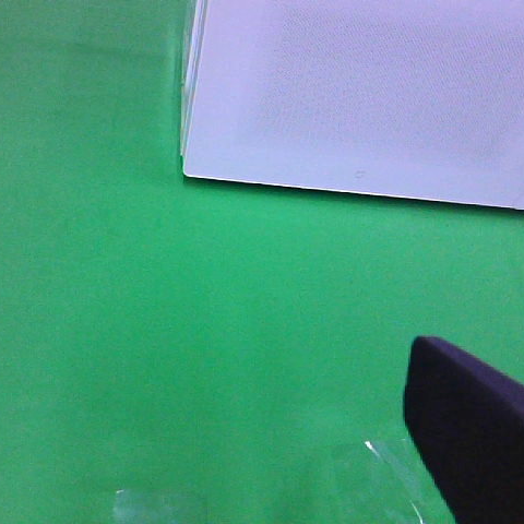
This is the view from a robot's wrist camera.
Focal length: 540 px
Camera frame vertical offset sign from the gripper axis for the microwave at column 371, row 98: up
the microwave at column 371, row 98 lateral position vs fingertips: right 16 cm
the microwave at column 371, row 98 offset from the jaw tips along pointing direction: 37 cm
